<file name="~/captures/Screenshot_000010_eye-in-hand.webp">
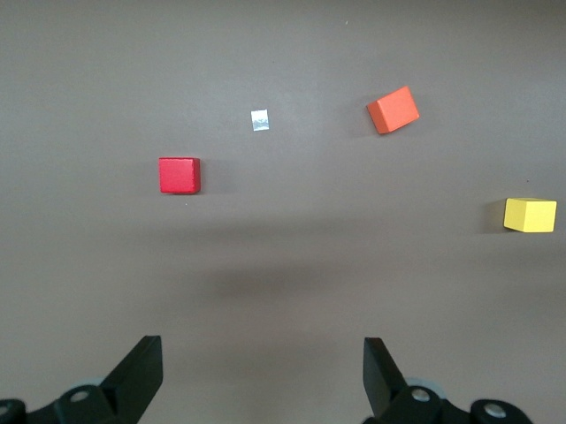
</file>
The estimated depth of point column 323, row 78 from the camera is 0.516m.
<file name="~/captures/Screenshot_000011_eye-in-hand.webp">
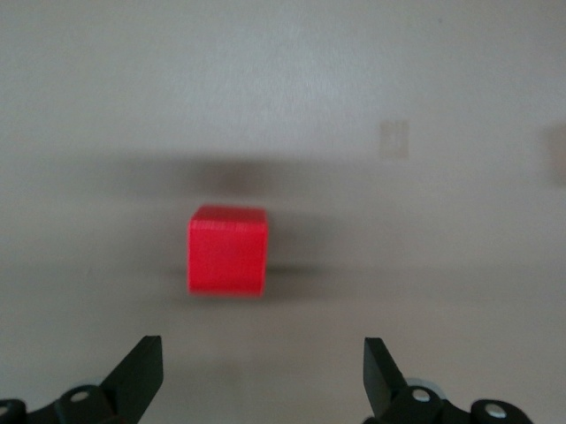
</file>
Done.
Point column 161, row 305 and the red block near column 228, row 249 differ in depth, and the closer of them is the red block near column 228, row 249.
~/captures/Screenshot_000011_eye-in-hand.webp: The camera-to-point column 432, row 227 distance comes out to 0.279m.
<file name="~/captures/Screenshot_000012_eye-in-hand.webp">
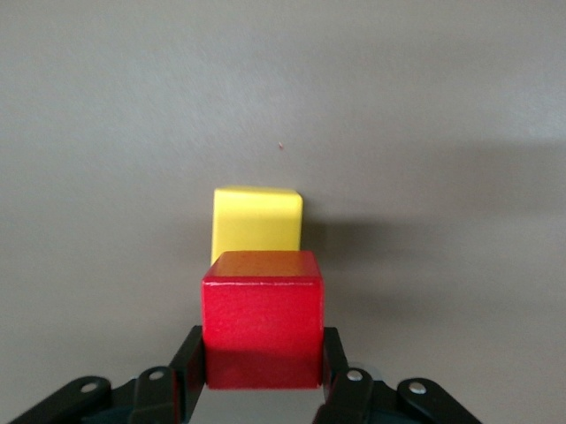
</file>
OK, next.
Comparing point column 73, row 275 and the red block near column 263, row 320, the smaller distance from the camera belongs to the red block near column 263, row 320.
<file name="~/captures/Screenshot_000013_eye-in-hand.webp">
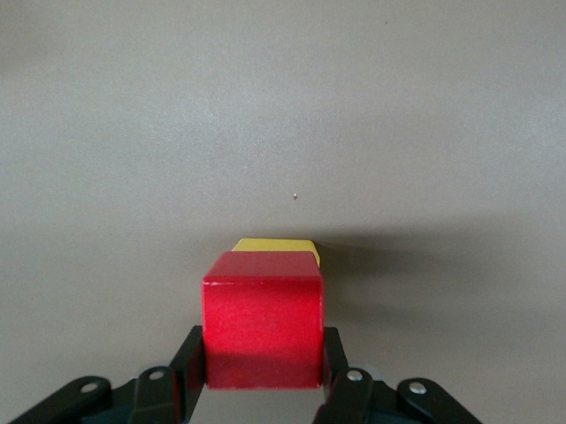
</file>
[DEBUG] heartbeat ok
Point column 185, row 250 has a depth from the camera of 0.234m.
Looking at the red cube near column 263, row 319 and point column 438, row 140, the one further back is point column 438, row 140.
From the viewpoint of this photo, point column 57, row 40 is 0.219m away.
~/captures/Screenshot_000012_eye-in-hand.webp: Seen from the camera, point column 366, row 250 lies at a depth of 0.247m.
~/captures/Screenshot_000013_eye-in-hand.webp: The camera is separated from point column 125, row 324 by 0.240m.
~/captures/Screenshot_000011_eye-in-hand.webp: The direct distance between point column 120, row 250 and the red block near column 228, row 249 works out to 0.105m.
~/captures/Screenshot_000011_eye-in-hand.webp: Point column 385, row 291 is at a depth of 0.290m.
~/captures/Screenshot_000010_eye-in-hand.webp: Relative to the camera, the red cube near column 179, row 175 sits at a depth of 0.492m.
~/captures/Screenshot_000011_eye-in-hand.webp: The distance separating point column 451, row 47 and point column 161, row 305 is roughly 0.293m.
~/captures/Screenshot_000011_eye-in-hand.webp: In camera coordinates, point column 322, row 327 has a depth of 0.293m.
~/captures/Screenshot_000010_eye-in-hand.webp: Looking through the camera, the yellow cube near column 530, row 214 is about 0.532m away.
